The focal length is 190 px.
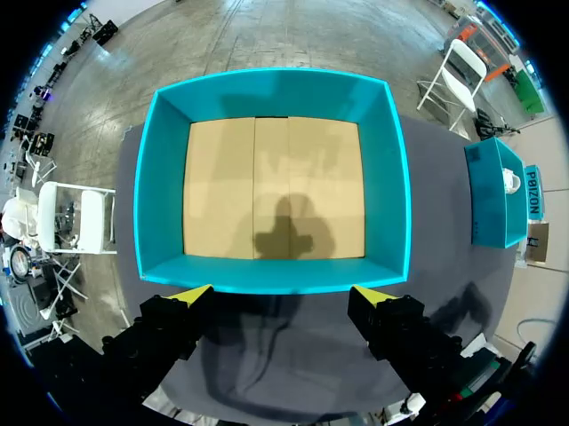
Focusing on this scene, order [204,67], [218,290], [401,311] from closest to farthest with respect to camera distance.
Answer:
[401,311] < [218,290] < [204,67]

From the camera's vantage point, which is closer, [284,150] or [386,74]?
[284,150]

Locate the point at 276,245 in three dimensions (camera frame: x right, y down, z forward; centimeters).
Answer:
(-1.1, 5.1, 33.7)

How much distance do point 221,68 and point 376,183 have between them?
1511 millimetres

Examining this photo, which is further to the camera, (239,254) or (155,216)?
(239,254)

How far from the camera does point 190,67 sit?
106.8cm

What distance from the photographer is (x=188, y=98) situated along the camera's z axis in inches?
9.64

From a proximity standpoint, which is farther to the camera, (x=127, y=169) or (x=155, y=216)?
(x=127, y=169)

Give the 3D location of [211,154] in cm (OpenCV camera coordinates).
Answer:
(-14.1, -12.3, 33.6)

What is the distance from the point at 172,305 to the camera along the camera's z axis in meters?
0.067

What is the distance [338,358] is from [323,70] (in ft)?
1.865

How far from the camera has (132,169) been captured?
13.28 inches

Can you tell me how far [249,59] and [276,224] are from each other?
59.13 inches

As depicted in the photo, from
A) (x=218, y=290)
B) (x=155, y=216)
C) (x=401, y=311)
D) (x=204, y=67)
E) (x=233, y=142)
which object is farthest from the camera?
(x=204, y=67)

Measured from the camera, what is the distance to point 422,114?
1.099 meters

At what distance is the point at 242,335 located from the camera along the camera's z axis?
1.126ft

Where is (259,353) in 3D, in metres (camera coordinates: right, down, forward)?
(-0.054, 0.310, 0.344)

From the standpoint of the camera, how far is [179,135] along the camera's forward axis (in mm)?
300

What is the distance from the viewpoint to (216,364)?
343mm

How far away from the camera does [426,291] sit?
1.133ft

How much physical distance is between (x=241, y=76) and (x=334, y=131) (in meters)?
0.208

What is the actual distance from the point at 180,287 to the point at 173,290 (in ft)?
0.078

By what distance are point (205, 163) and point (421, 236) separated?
0.493m
